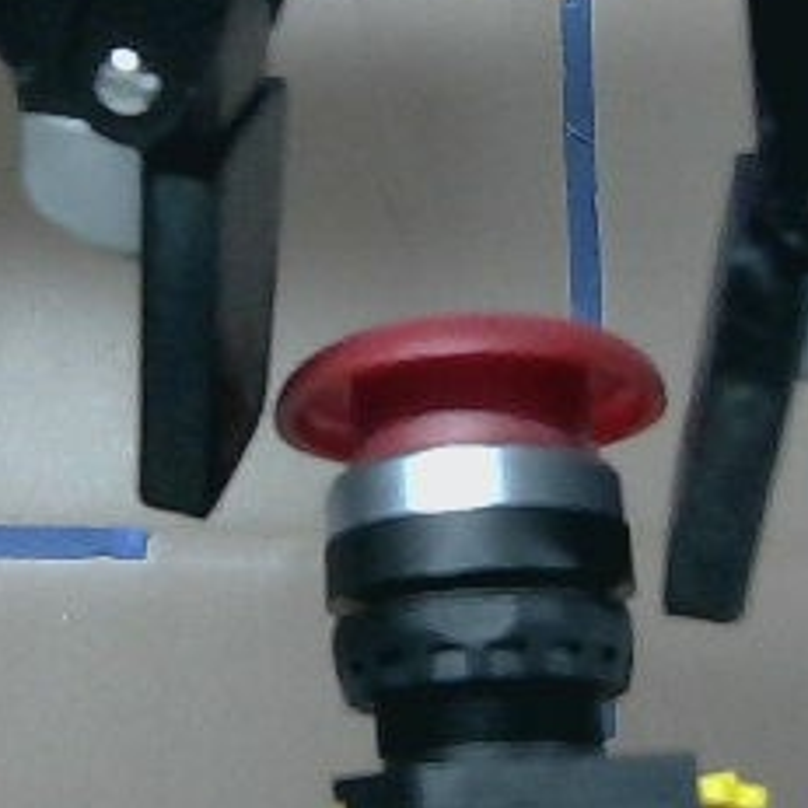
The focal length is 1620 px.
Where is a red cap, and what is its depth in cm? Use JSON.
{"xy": [428, 383], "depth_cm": 16.9}
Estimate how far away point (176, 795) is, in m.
0.476
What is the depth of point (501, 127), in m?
0.535
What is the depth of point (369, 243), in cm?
52.3
